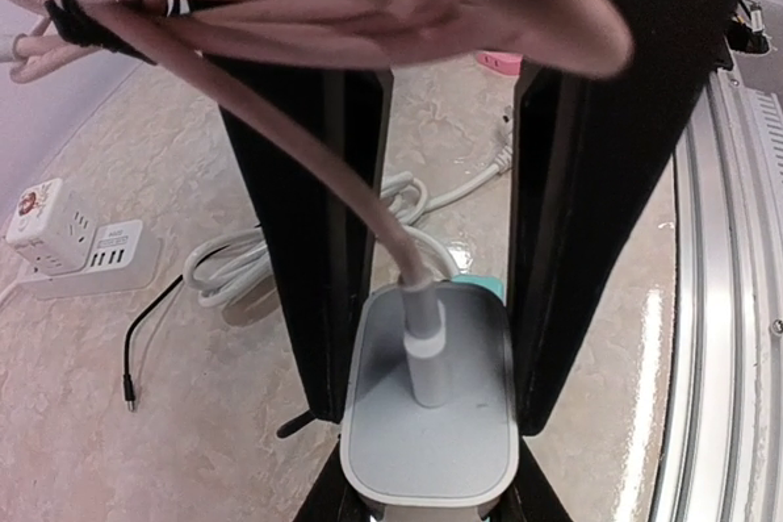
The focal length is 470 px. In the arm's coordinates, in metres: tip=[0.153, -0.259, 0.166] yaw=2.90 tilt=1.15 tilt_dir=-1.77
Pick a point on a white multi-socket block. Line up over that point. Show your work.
White multi-socket block: at (50, 232)
Where the gripper would land: (427, 452)
Offset right in the image ≈ -0.292 m
Offset up in the image ≈ 0.154 m
Image right, in the arm's axes = (cos(yaw), sin(yaw)) = (cos(2.90), sin(2.90)) = (-0.971, 0.239)
Image up, in the arm's axes = (-sin(yaw), cos(yaw)) = (-0.239, -0.971)
Move = offset right * image right + offset up * image up = -0.292 * (-0.971, 0.239) + 0.154 * (-0.239, -0.971) = (0.247, -0.219) m
Goal = tip + move = (0.153, -0.259) + (0.247, -0.219) = (0.400, -0.478) m
Distance to move = sqrt(0.247^2 + (-0.219)^2) = 0.330 m
Lined up before the move (within 0.02 m)? 0.330 >= 0.02, so no
